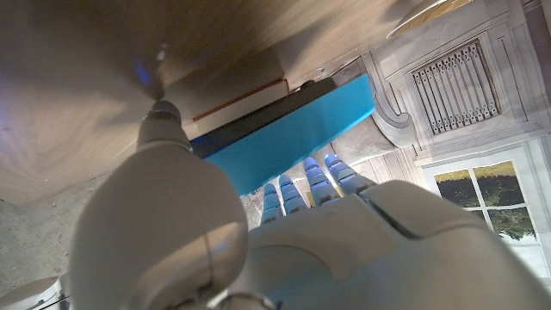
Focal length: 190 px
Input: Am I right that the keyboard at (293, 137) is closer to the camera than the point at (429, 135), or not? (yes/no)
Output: Yes.
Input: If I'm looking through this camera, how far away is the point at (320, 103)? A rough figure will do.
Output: 4in.
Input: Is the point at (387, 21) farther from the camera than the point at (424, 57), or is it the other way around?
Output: The point at (424, 57).
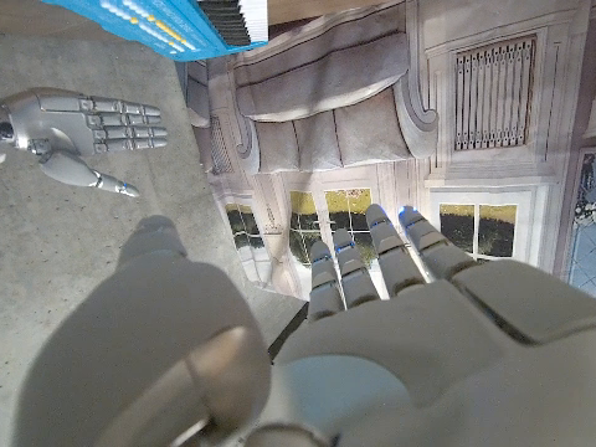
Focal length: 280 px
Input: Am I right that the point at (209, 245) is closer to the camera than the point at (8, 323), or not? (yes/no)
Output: No.
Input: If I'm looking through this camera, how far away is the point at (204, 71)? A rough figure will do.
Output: 40in.
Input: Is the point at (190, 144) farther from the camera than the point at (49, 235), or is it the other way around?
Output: The point at (190, 144).
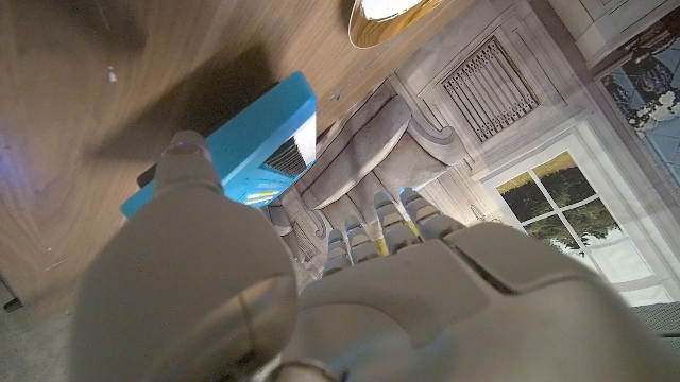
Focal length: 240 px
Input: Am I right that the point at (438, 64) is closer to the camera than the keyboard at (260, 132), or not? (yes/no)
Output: No.
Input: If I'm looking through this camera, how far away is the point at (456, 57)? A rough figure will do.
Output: 24in.
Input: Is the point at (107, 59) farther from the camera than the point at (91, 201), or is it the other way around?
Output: The point at (91, 201).
